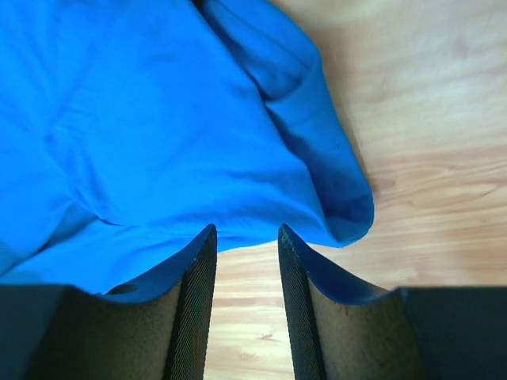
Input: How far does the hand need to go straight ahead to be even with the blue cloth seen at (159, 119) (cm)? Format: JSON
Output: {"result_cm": 8.0}
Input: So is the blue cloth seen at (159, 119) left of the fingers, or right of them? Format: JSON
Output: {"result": "left"}
